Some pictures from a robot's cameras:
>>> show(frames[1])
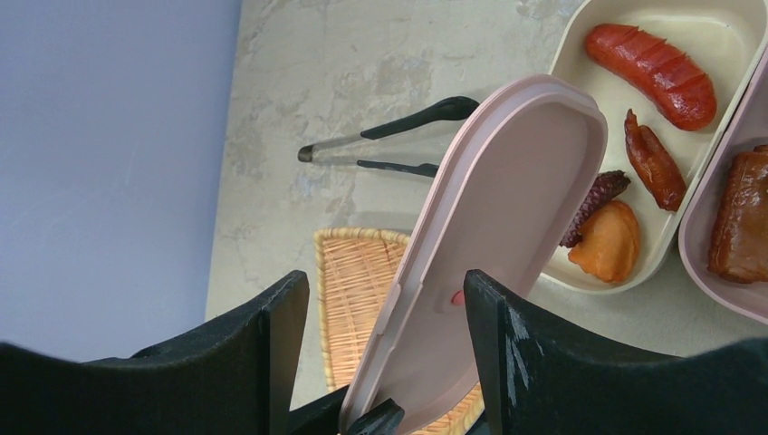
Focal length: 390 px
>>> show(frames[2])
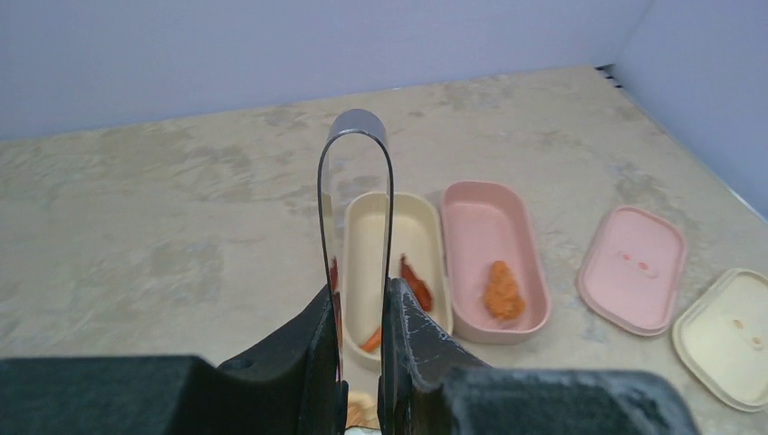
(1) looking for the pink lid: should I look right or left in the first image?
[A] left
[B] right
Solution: B
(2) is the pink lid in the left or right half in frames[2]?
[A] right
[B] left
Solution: A
